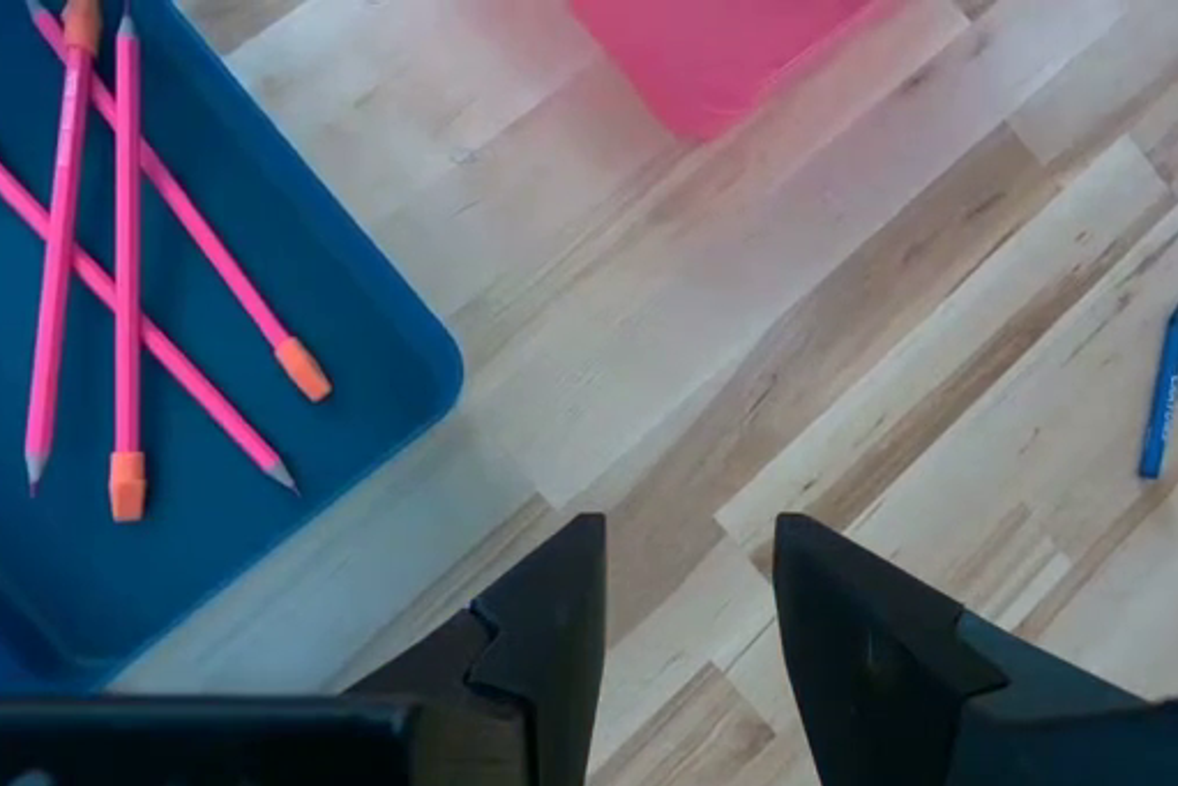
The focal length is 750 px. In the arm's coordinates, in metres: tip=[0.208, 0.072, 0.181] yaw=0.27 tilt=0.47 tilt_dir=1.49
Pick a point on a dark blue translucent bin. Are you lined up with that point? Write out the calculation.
Dark blue translucent bin: at (31, 519)
Spot straight below the gripper: (578, 512)
Error right in the image ≈ -0.200 m
Error up in the image ≈ -0.002 m
Image right, in the arm's axes = (cos(yaw), sin(yaw)) = (cos(0.27), sin(0.27)) = (0.964, 0.267)
Image up, in the arm's axes = (-sin(yaw), cos(yaw)) = (-0.267, 0.964)
Move = error right × image right + error up × image up = -0.200 × (0.964, 0.267) + (-0.002) × (-0.267, 0.964) = (-0.192, -0.055) m
Target = tip + move = (0.208, 0.072) + (-0.192, -0.055) = (0.016, 0.017) m
Distance to move = √((-0.192)² + (-0.055)²) = 0.200 m
Lined up (within 0.02 m)? 0.200 ≥ 0.02, so no
